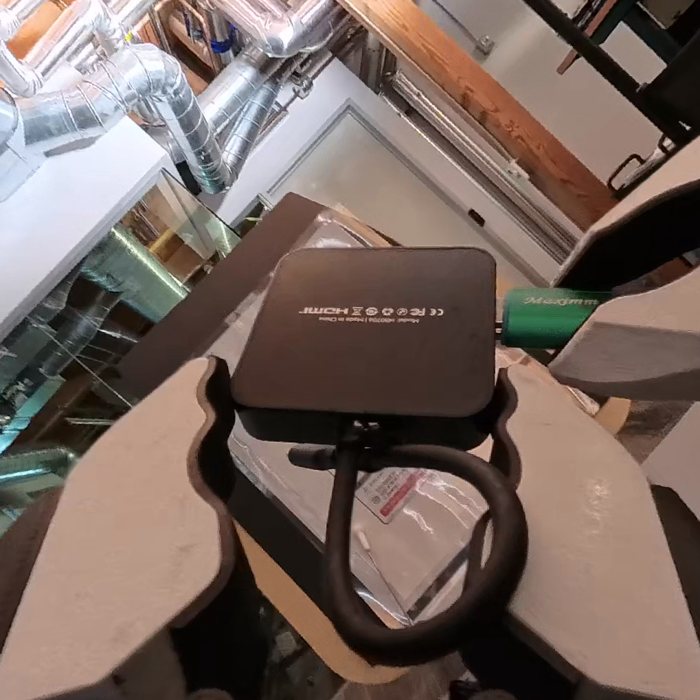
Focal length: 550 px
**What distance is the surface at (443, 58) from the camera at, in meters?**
Around 2.987 meters.

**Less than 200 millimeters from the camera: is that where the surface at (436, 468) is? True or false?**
True

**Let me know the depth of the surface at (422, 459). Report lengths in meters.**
0.110 meters.

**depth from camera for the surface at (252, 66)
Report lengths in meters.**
Approximately 3.542 meters.

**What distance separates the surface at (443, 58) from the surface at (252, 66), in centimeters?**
That's roughly 121.7 centimeters.

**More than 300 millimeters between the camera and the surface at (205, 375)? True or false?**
False

